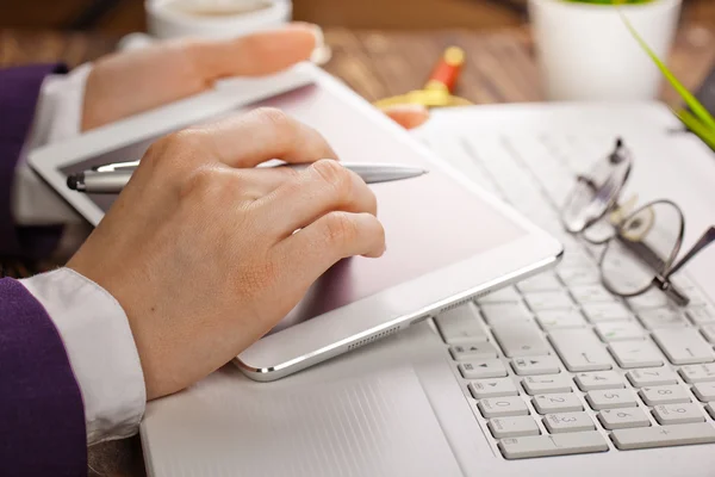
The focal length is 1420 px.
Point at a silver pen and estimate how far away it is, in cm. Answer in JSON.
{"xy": [124, 172], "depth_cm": 55.3}
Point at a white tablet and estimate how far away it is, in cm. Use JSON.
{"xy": [411, 215], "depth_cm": 54.9}
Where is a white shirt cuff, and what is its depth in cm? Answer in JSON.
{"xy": [95, 351], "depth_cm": 48.0}
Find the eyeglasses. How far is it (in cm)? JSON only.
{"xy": [629, 230], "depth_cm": 57.5}
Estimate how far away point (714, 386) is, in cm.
49.6
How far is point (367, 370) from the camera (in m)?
0.501
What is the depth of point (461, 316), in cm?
53.0
